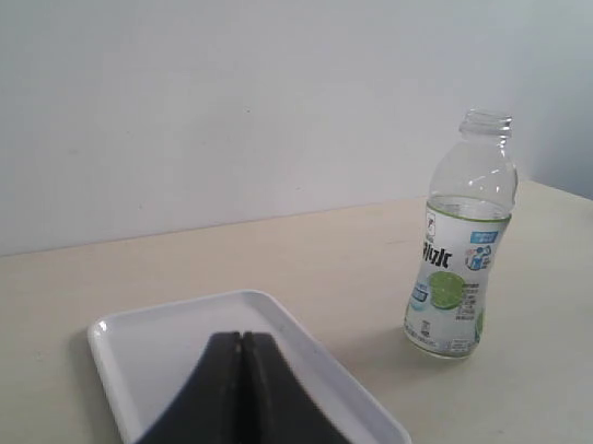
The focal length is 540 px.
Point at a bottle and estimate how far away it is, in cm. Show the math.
Location: (462, 259)
Endpoints: (439, 356), (488, 113)
Size in the image = sqrt((488 - 439)^2 + (356 - 113)^2) = 248 px
Actual size ≈ 22.1 cm
Distance from the camera = focal length * actual size / size in the image = 540 * 22.1 / 248 = 48.1 cm
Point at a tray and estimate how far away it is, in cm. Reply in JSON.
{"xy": [352, 399], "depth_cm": 43.7}
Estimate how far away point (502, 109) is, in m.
0.936
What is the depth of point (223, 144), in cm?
72.3
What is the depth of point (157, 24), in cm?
62.1
